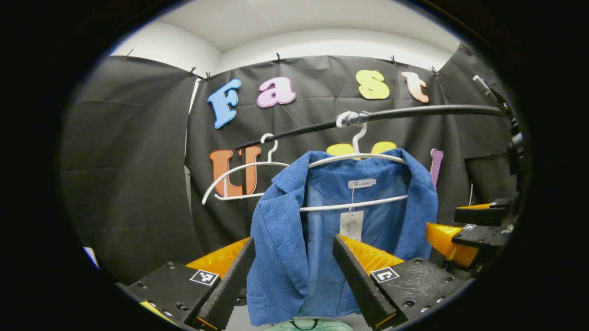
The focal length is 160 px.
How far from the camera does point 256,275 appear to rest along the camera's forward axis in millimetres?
215

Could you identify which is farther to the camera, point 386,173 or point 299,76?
point 299,76

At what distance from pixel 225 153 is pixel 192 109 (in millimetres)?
469

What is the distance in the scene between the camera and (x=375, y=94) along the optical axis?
0.65 metres

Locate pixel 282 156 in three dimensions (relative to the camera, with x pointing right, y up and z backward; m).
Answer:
(-0.057, 0.047, -0.731)

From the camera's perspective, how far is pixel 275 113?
2.454 feet

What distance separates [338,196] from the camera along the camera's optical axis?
0.27 meters

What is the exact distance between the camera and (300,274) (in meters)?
0.18

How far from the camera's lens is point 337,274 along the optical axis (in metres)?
0.25

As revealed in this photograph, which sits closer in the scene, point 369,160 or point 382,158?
point 382,158

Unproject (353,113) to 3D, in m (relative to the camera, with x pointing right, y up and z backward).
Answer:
(0.108, 0.109, -0.259)

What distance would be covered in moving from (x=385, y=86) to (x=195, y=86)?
1.22 m

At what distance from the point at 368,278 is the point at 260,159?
0.72 metres

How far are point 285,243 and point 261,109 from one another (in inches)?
29.85

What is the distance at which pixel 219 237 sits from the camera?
73.4 cm

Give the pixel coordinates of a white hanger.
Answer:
[355,154]

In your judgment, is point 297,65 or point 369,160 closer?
point 369,160

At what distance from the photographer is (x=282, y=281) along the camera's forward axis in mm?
196

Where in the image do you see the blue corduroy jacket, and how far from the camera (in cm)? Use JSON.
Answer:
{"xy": [294, 236], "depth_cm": 18.9}

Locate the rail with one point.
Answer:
(421,111)
